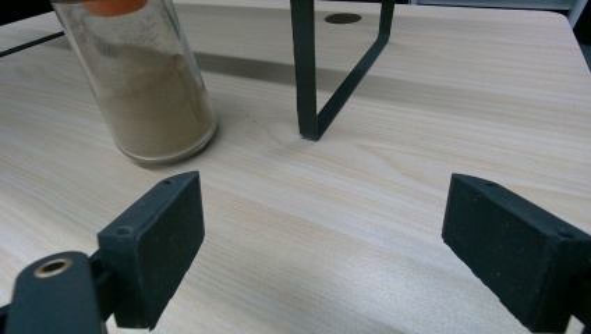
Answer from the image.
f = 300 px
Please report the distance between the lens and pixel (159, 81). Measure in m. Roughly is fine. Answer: 0.13 meters
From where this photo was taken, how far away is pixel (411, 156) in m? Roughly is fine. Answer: 0.15 meters
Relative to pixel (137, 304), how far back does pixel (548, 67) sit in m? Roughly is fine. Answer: 0.16 meters
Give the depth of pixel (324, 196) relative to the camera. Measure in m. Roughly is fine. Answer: 0.13 meters
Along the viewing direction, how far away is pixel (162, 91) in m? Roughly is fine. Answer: 0.13 meters
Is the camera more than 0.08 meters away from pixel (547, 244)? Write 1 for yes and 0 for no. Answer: 0
